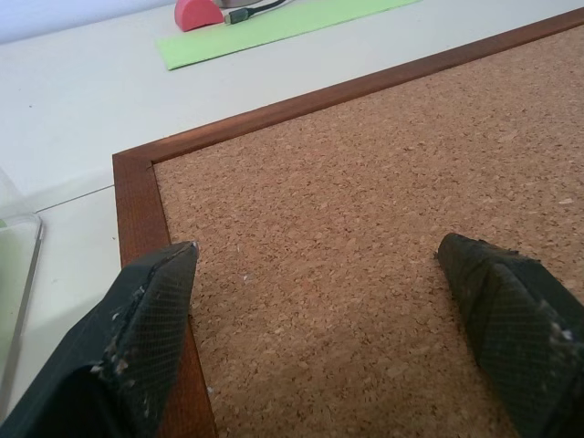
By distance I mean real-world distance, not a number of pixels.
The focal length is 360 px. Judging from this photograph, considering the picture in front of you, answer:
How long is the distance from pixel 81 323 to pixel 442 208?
0.109 metres

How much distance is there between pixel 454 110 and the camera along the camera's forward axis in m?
0.166

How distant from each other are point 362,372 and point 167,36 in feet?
1.252

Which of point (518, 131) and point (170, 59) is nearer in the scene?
point (518, 131)

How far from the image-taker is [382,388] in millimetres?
83

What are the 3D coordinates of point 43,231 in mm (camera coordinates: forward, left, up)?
(158, 110, -4)

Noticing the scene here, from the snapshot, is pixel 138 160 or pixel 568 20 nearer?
pixel 138 160

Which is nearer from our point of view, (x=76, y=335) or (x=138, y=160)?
(x=76, y=335)

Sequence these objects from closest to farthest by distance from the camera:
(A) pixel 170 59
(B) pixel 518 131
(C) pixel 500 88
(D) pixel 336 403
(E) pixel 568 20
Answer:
(D) pixel 336 403, (B) pixel 518 131, (C) pixel 500 88, (E) pixel 568 20, (A) pixel 170 59

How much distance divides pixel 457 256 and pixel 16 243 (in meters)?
0.172

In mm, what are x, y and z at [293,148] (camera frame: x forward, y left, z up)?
(161, -1, 33)

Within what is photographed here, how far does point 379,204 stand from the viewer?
0.419 ft

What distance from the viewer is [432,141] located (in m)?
0.151

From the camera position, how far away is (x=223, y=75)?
0.867 ft

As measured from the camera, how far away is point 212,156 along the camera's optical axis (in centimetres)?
16.5

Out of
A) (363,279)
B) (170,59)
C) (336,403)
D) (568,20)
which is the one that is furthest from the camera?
(170,59)

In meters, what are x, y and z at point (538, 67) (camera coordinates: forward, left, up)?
(0.187, -0.132, 0.082)

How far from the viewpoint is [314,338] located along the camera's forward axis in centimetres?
9.4

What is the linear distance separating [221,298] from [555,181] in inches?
4.76

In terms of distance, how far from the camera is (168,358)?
82mm

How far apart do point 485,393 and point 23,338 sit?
0.453ft

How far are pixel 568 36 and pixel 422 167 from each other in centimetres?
16.2

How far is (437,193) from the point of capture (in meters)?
0.128
